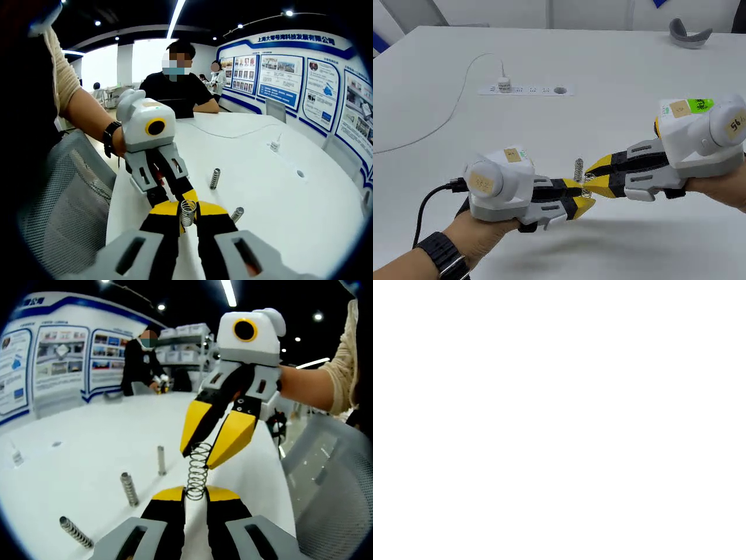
> I need to know which of the point at column 115, row 330 and the bare-looking pin near column 161, row 461 is farther from the camera.
the point at column 115, row 330
> I need to know which of the point at column 260, row 513 and the point at column 86, row 392 is farther from the camera.
the point at column 86, row 392
> I need to know which of the point at column 100, row 389 and the point at column 135, row 458 is farther from the camera.
the point at column 100, row 389
> I need to know which of the point at column 107, row 392 and the point at column 148, row 433 is farther from the camera.
the point at column 107, row 392
